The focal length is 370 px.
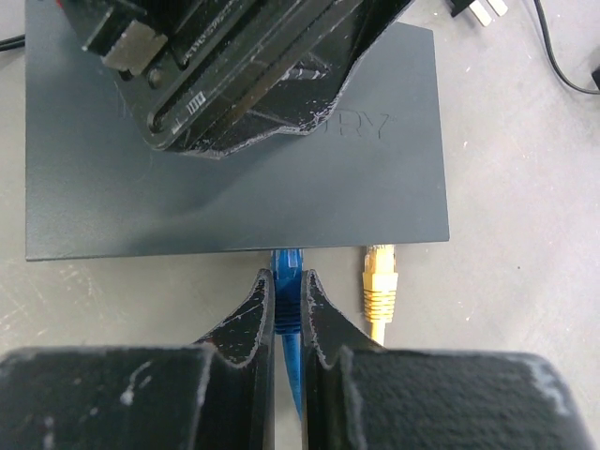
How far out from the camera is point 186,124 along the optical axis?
0.221 ft

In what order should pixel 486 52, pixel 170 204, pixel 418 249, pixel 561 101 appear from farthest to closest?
pixel 561 101 > pixel 486 52 > pixel 418 249 > pixel 170 204

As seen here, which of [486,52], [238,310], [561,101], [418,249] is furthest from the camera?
[561,101]

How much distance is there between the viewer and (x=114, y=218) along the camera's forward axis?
11.2 cm

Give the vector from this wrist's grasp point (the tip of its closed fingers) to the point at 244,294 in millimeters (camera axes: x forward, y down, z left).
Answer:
(1, 7, 19)

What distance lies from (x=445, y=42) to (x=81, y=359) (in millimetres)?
239

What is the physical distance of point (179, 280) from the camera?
0.141 metres

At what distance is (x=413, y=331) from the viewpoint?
18.2 centimetres

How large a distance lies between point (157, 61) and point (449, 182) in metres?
0.173

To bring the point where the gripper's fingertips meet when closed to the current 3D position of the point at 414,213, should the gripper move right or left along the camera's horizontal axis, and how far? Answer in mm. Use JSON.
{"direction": "right", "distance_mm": 53}

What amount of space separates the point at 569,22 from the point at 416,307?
0.245m

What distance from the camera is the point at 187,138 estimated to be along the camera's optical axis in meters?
0.072

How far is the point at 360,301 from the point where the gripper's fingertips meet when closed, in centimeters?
4.1

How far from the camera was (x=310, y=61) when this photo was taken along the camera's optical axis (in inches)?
3.65

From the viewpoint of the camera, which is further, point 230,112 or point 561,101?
point 561,101

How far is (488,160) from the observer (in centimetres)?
21.5

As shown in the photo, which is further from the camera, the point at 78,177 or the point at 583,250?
the point at 583,250

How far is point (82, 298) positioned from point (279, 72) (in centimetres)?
10.9

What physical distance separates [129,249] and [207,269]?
0.038 meters

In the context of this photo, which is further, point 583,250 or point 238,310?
point 583,250

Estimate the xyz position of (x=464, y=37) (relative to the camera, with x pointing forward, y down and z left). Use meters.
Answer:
(0.218, -0.115, -0.099)

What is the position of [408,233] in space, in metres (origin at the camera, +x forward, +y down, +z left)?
(0.155, 0.002, -0.046)

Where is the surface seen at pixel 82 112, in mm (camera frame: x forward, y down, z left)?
(110, -35, 66)

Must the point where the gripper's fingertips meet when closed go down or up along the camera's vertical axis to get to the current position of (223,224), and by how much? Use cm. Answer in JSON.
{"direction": "up", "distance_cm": 2.1}

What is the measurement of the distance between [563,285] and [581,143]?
0.102 metres

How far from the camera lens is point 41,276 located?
0.407ft

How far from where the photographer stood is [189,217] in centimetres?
12.1
